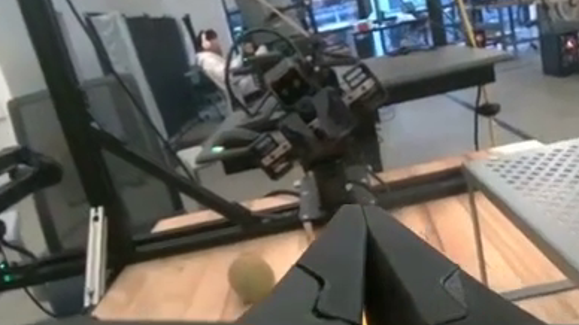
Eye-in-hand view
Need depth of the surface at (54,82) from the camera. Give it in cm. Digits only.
73.2
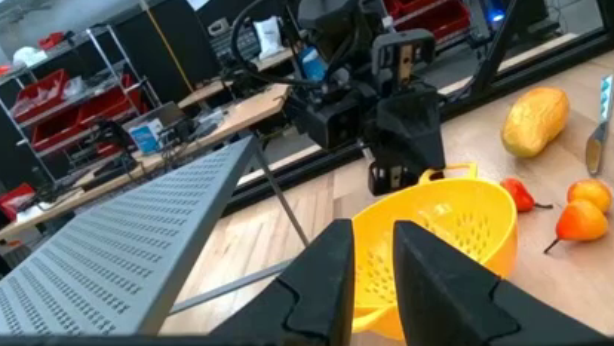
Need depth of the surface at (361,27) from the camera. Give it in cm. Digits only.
47.0
